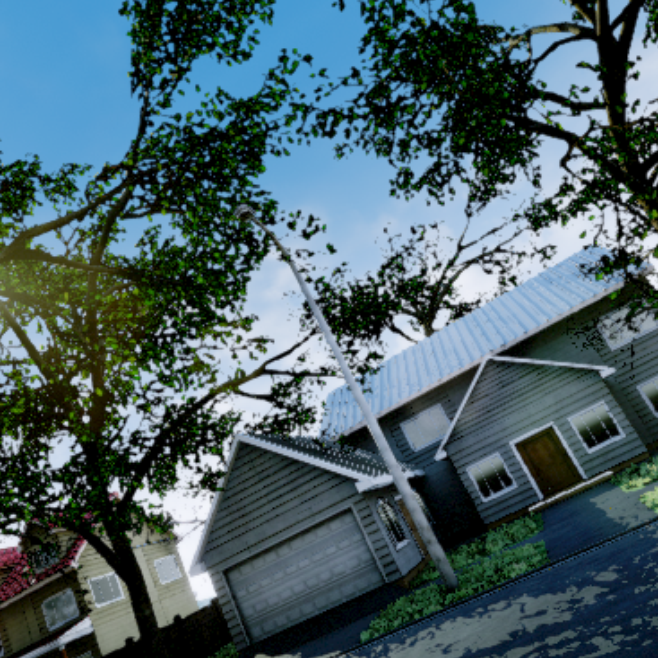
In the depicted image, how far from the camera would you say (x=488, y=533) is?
63.3 ft

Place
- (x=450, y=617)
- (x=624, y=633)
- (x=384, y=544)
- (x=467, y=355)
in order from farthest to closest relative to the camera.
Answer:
(x=467, y=355)
(x=384, y=544)
(x=450, y=617)
(x=624, y=633)

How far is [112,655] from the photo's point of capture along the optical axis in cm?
1925

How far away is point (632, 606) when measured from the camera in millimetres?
6689

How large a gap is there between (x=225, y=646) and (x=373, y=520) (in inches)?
440

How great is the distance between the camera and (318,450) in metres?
20.1

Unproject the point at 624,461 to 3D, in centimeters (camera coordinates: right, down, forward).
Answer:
(1008, 463, 1945)

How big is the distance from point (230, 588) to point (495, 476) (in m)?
10.2

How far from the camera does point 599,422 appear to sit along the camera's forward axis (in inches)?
788

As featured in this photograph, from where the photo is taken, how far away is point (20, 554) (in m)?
30.5

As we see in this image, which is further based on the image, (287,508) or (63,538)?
(63,538)

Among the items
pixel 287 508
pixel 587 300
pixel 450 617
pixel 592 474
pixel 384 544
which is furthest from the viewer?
pixel 587 300

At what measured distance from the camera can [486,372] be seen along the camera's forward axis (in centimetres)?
2161

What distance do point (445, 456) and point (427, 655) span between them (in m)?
12.7

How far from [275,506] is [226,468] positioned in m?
2.05

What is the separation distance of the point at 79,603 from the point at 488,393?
65.4ft

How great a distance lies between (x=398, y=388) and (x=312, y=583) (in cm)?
1107

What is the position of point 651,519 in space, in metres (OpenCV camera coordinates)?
(6.18, 3.69, 10.85)

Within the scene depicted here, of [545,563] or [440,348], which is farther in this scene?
[440,348]

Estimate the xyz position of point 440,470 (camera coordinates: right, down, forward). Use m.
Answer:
(4.76, 6.20, 24.34)

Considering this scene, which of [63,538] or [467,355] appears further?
[63,538]

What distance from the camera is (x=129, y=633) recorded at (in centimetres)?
2692

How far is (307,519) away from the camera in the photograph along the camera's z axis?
58.0ft
